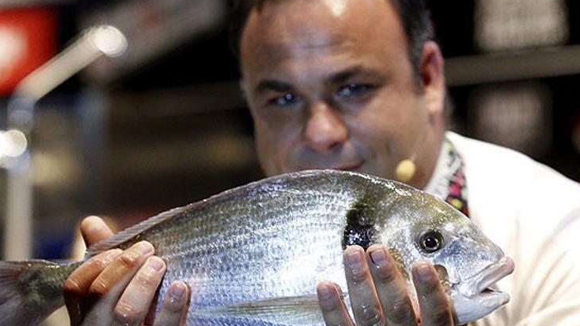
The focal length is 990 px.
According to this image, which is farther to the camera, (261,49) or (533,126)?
(533,126)

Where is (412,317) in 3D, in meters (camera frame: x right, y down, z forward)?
(0.20, 0.25, 1.60)

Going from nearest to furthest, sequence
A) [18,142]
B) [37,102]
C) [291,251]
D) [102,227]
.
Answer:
1. [291,251]
2. [102,227]
3. [18,142]
4. [37,102]

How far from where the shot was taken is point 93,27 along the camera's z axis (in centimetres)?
579

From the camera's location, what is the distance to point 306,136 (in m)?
2.05

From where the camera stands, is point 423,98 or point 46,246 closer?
point 423,98

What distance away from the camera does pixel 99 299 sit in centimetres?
170

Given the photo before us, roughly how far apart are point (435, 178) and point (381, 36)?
379 mm

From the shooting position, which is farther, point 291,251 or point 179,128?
point 179,128

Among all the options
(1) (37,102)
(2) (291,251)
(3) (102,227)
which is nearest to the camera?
(2) (291,251)

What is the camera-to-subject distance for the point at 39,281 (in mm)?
1683

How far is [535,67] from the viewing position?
19.1ft

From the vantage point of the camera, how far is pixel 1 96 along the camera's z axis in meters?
5.61

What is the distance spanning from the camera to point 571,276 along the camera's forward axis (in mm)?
1986

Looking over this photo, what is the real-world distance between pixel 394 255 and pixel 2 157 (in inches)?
141

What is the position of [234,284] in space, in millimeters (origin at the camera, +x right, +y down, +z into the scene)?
(-93, 203, 1647)

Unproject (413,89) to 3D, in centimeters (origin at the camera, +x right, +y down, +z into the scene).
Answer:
(28, -17, 224)

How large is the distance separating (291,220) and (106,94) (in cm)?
547

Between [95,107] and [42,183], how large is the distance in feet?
2.66

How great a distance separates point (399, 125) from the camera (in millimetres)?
2200

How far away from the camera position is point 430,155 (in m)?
2.31

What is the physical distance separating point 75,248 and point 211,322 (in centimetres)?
222

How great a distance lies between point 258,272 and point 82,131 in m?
4.90
